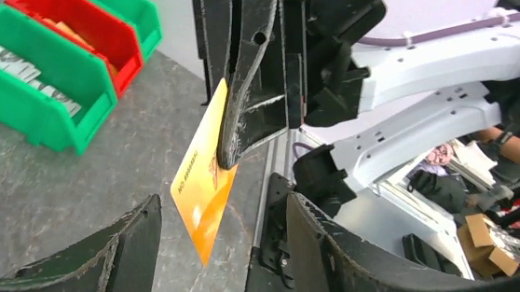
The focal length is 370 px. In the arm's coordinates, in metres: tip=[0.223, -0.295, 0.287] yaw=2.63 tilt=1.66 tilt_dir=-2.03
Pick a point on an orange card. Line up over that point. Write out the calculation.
Orange card: at (201, 186)
Where the gripper would land: (195, 234)
Error right in the picture ≈ -0.001 m
Error up in the picture ≈ 0.021 m
Picture right, in the arm's axes = (cos(yaw), sin(yaw)) = (cos(2.63), sin(2.63)) = (-0.872, 0.490)
Picture up, in the arm's axes = (-sin(yaw), cos(yaw)) = (-0.490, -0.872)
Move = error right * picture right + error up * picture up = -0.001 * (-0.872, 0.490) + 0.021 * (-0.490, -0.872) = (-0.009, -0.019) m
New position = tip + move = (0.223, -0.295) + (-0.009, -0.019) = (0.214, -0.314) m
Length of the move = sqrt((-0.009)^2 + (-0.019)^2) = 0.021 m
Already lined up (within 0.02 m)? 0.021 >= 0.02, so no
